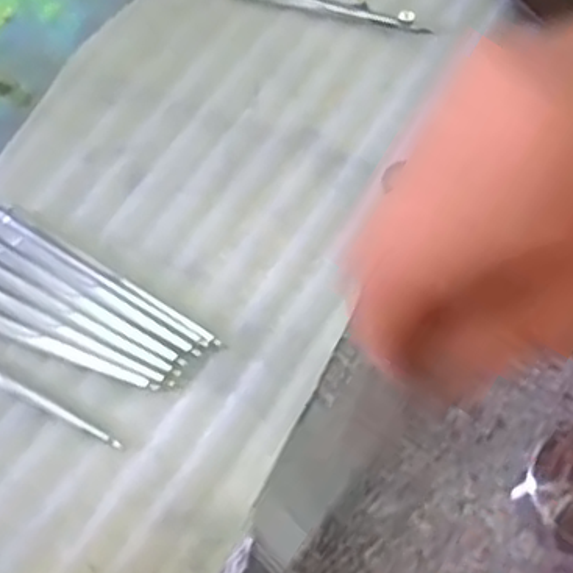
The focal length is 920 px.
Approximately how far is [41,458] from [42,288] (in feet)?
0.22

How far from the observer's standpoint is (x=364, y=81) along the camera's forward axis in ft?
1.38

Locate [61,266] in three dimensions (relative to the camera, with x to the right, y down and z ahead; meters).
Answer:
(-0.091, -0.008, 0.374)

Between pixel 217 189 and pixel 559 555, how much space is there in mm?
200

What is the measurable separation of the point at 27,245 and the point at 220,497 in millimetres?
128

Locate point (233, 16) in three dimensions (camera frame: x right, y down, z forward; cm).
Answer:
(-2.6, -13.0, 43.5)

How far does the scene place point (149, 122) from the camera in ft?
1.34

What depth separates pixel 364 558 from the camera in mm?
284

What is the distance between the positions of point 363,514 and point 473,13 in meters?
0.26

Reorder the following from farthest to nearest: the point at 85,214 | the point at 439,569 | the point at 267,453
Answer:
1. the point at 85,214
2. the point at 267,453
3. the point at 439,569

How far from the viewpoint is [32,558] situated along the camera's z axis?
32.5 centimetres

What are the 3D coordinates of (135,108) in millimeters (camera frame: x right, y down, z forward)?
(-68, -80, 412)

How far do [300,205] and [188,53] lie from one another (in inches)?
3.76

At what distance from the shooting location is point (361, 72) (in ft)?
1.39

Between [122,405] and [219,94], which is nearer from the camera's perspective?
[122,405]

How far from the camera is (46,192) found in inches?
15.32

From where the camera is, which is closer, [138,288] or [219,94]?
[138,288]

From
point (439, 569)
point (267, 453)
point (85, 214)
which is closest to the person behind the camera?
point (439, 569)

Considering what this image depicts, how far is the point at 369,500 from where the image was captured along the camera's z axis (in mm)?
292

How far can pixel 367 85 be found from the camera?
421mm

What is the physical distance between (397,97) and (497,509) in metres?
0.20

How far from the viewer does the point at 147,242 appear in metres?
0.38

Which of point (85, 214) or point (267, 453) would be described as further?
point (85, 214)
